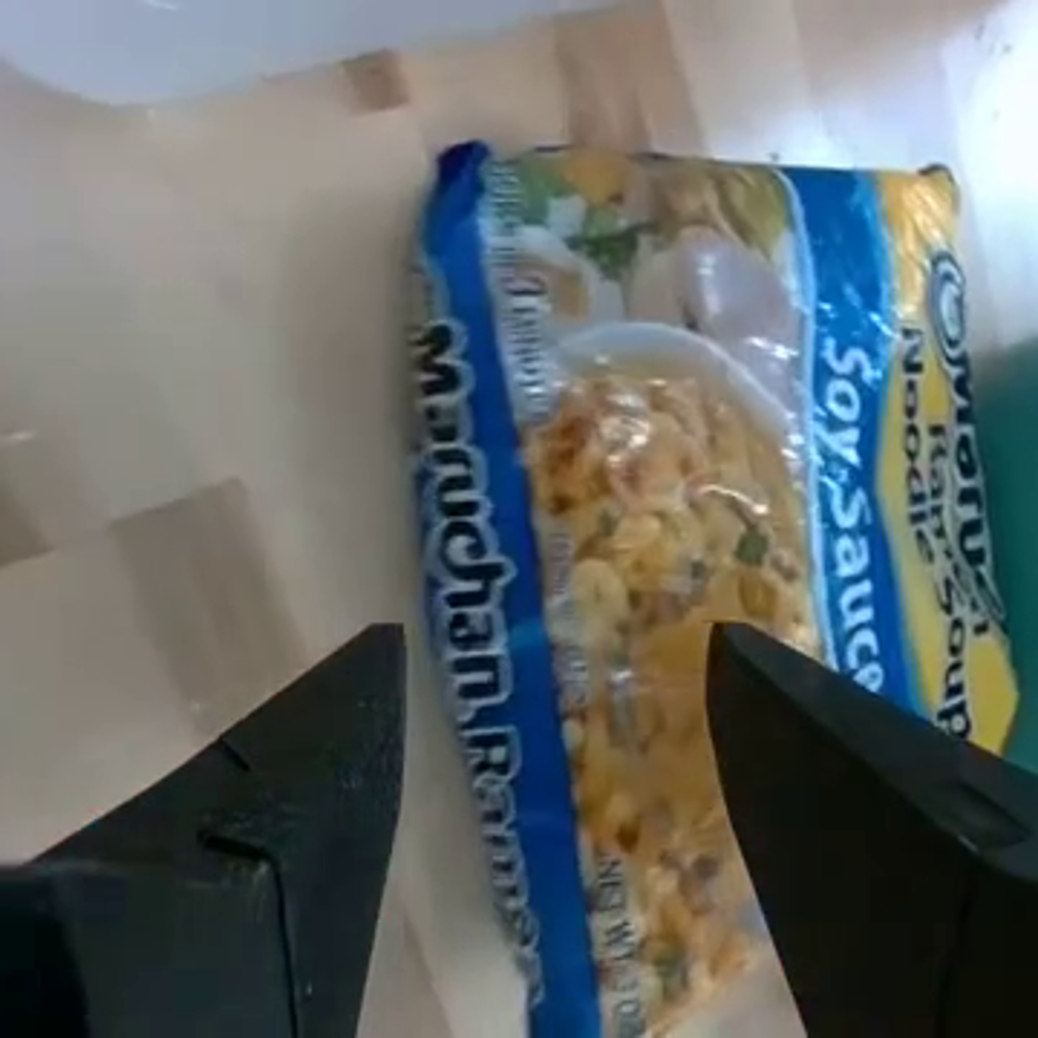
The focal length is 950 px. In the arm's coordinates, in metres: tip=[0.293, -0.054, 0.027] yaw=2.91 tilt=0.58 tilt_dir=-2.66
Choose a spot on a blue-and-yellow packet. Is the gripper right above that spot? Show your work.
Blue-and-yellow packet: at (684, 549)
Going straight down, the gripper lands at: (518, 659)
Error right in the image: about 0.022 m
Error up in the image: about 0.014 m
Image right, in the arm's axes = (cos(yaw), sin(yaw)) = (cos(2.91), sin(2.91)) = (-0.973, 0.230)
Image up, in the arm's axes = (-sin(yaw), cos(yaw)) = (-0.230, -0.973)
Move = error right * image right + error up * image up = 0.022 * (-0.973, 0.230) + 0.014 * (-0.230, -0.973) = (-0.025, -0.009) m
Goal = tip + move = (0.293, -0.054) + (-0.025, -0.009) = (0.268, -0.063) m
Length of the move = sqrt((-0.025)^2 + (-0.009)^2) = 0.027 m
Lined up (within 0.02 m)? 0.027 >= 0.02, so no
